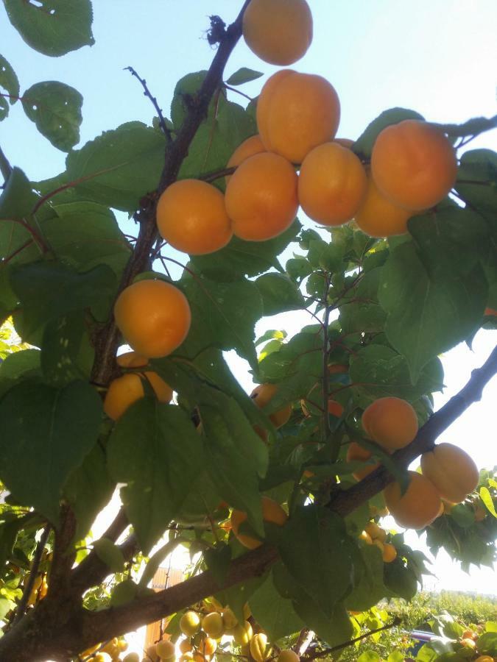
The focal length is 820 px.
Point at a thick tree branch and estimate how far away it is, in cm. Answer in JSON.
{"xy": [166, 179], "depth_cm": 49.6}
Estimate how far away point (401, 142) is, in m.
0.41
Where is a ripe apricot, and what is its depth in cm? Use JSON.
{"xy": [297, 113], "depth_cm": 45.3}
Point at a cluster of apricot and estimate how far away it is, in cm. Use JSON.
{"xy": [435, 465], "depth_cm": 66.6}
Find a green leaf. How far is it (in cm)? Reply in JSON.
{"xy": [153, 464], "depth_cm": 45.8}
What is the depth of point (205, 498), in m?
0.57
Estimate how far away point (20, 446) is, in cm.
42.0
